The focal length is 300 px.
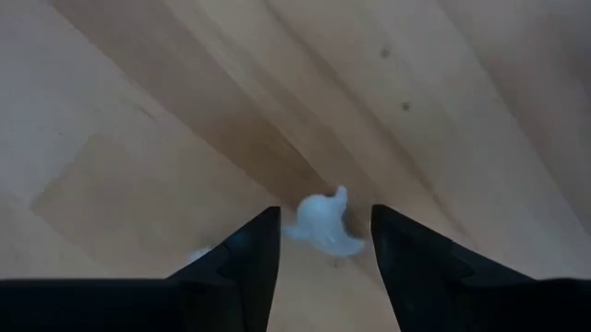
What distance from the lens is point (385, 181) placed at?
111 millimetres

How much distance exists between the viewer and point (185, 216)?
0.115 meters

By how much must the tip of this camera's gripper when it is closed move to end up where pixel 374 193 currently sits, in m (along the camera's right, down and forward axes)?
(0.018, -0.009, 0.003)

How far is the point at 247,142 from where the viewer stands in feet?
0.351

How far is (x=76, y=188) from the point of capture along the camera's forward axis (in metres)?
0.112

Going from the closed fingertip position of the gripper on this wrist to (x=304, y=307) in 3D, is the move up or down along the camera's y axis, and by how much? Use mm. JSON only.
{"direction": "down", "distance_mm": 41}

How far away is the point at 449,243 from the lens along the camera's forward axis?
0.258ft

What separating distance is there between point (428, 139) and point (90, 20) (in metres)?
0.120

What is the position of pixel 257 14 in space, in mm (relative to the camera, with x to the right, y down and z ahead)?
(-13, -49, 95)

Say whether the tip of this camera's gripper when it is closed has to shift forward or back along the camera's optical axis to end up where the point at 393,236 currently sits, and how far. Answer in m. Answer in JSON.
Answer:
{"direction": "back", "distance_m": 0.022}

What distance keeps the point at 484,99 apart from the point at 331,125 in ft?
0.175

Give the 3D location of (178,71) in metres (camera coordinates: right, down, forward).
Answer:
(-0.040, -0.032, 0.100)

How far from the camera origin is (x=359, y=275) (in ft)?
0.402

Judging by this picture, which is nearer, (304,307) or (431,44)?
(431,44)

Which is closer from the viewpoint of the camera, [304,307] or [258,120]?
[258,120]

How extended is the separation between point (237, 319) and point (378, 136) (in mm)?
74

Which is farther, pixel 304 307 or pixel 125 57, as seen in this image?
pixel 304 307

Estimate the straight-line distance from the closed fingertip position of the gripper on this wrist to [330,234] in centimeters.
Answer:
1.1

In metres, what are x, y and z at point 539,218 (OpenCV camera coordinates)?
(0.094, 0.020, 0.116)

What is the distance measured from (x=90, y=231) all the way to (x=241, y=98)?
8.0 centimetres

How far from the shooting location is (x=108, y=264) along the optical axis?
12.1cm

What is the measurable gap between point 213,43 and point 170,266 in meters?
0.087

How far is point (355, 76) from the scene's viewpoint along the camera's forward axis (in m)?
0.100

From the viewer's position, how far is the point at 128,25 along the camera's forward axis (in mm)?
96

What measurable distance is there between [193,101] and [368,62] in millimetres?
60
